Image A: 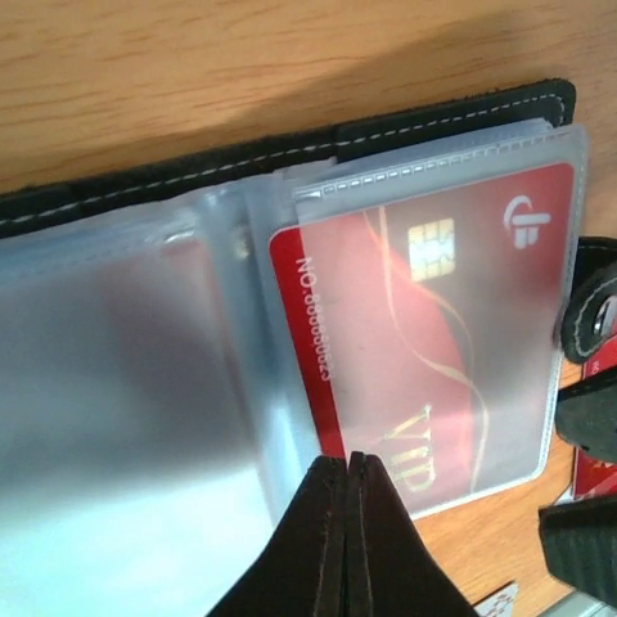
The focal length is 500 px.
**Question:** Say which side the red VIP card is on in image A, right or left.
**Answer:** Right

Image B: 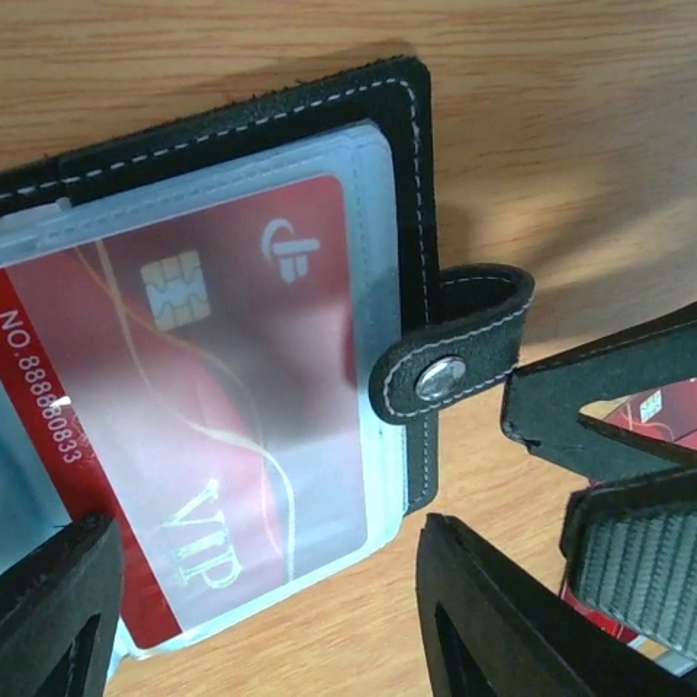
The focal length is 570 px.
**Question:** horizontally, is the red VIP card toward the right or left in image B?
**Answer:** Left

